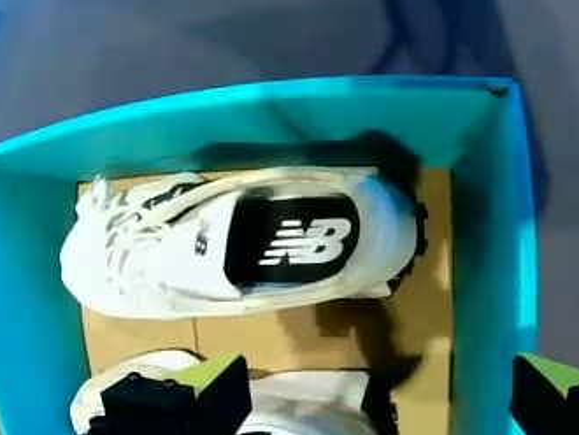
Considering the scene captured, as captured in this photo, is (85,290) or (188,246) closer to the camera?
(188,246)

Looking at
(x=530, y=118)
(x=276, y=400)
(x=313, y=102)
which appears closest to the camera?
(x=313, y=102)

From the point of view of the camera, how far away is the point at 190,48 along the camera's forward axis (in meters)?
0.327

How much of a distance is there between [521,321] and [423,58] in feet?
0.755

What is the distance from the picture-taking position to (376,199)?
151 millimetres

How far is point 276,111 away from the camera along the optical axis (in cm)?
16.6

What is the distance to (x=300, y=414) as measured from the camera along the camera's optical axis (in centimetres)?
20.3

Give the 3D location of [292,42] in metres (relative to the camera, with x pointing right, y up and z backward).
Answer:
(-0.004, 0.151, -0.299)

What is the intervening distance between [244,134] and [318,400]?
0.174 m

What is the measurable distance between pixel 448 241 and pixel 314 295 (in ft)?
0.422

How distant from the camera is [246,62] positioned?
0.309 metres

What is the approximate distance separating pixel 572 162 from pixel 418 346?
196mm

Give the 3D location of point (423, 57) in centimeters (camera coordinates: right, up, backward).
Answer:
(10.4, 13.3, -26.9)

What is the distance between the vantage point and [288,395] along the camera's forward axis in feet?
0.766

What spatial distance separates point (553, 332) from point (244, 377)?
0.256 metres

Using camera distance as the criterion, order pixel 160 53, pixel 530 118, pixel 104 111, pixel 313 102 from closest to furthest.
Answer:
pixel 313 102
pixel 104 111
pixel 530 118
pixel 160 53

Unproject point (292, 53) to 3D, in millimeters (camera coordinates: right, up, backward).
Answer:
(-3, 140, -299)

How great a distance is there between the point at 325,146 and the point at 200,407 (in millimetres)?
173

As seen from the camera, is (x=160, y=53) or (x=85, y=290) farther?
(x=160, y=53)

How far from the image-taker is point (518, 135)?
0.122 m

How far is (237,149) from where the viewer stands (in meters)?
0.233

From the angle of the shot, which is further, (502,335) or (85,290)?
(85,290)

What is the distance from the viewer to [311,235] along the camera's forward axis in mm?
235
